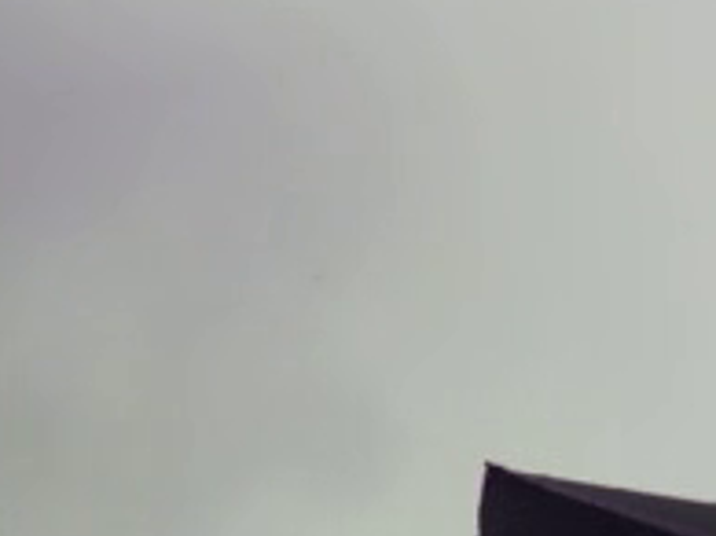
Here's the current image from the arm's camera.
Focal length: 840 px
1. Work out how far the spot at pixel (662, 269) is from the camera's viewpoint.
Maybe 20 centimeters.
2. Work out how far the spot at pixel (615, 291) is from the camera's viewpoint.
Maybe 20 centimeters.
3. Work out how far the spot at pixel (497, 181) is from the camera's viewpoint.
Maybe 19 centimeters.
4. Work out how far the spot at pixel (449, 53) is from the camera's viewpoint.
Maybe 19 centimeters.
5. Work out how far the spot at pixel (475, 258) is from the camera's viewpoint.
Maybe 19 centimeters.
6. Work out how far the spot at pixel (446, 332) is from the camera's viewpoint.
Maybe 19 centimeters.
